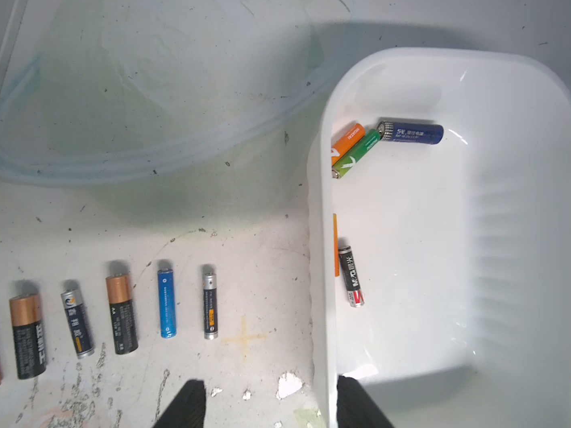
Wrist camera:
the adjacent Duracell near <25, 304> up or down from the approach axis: Down
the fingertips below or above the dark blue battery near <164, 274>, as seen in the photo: Below
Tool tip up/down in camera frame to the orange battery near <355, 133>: Up
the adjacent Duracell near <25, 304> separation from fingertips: 6.8 inches
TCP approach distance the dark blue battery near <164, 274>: 3.4 inches
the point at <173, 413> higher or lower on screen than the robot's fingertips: Lower
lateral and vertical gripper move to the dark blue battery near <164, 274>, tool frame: Left by 2.8 inches, then down by 0.9 inches
